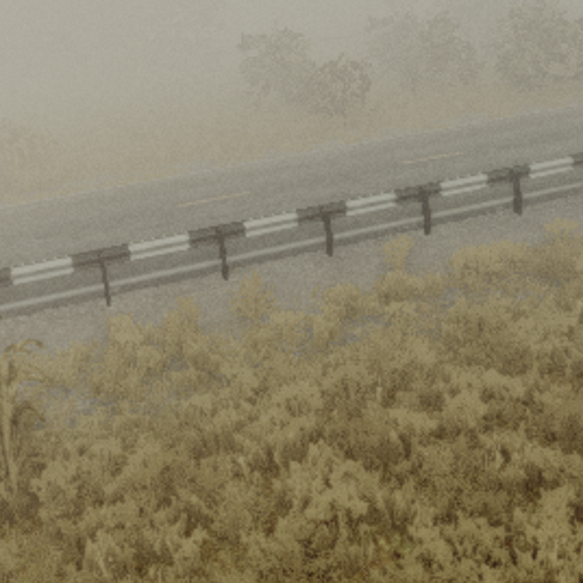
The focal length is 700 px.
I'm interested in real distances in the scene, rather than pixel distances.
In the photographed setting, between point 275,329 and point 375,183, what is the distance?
6.84 metres

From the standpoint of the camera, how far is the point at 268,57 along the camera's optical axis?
27826 mm

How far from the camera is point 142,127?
94.1 ft

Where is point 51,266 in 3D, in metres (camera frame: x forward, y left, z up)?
(11.27, 3.97, 0.43)

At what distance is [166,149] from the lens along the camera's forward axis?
70.2 ft

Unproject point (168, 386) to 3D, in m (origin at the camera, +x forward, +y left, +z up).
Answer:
(9.18, 1.60, -1.12)

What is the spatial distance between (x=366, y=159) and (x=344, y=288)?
855 centimetres

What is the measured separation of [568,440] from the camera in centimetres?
778

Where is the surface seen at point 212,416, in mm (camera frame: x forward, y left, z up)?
(8901, 1008, -1421)

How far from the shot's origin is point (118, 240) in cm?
1402

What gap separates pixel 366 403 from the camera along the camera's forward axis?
28.5 ft

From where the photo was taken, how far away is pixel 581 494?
7.25 metres

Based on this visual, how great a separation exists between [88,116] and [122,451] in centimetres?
2819

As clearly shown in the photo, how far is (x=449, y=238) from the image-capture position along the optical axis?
44.0 ft

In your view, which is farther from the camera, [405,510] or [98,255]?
[98,255]

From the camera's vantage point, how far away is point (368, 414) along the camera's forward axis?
25.1 feet

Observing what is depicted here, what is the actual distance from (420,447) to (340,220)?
6909mm

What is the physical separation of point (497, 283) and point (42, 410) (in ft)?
22.7

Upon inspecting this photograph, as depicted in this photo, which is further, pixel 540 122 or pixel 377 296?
pixel 540 122

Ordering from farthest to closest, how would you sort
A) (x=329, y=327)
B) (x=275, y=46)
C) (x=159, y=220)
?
1. (x=275, y=46)
2. (x=159, y=220)
3. (x=329, y=327)

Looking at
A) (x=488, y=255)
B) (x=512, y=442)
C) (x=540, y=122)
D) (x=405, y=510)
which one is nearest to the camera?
(x=405, y=510)

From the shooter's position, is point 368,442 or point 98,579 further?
point 368,442
